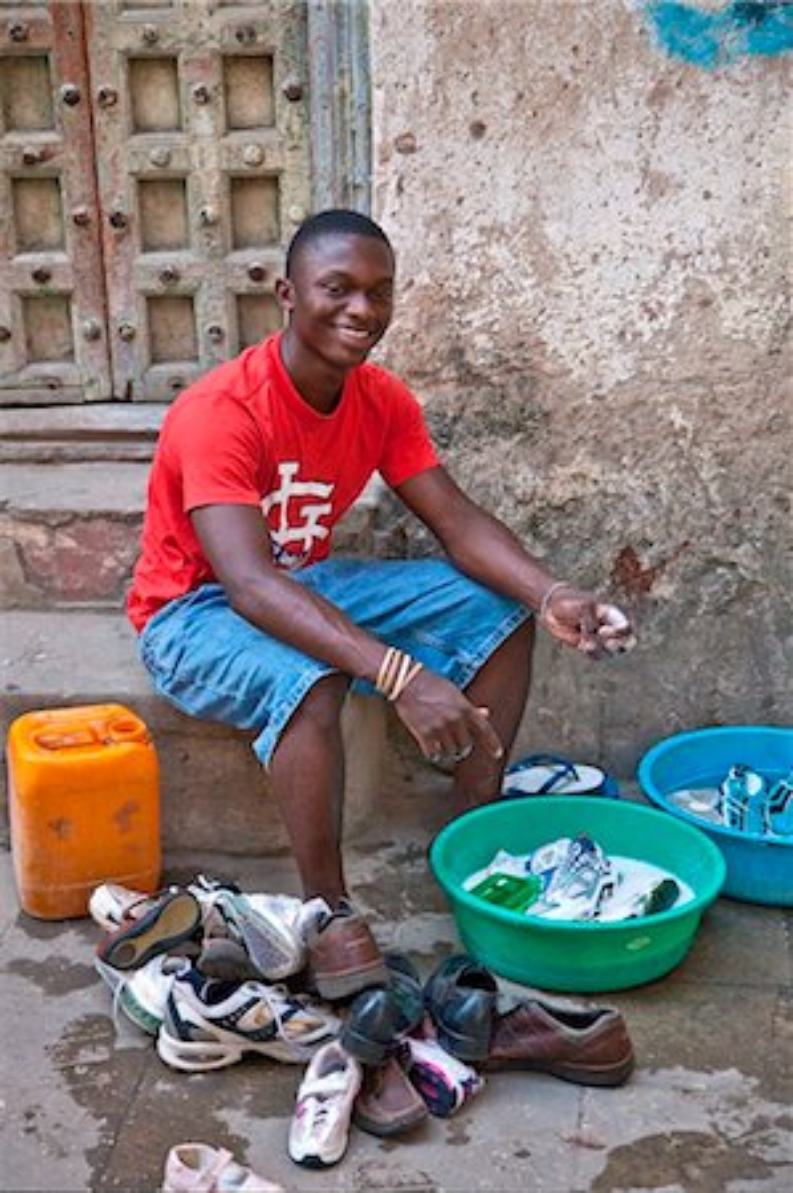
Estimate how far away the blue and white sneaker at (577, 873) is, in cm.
302.3
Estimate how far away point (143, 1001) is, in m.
2.697
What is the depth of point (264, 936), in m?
2.713
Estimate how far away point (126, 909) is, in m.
2.920
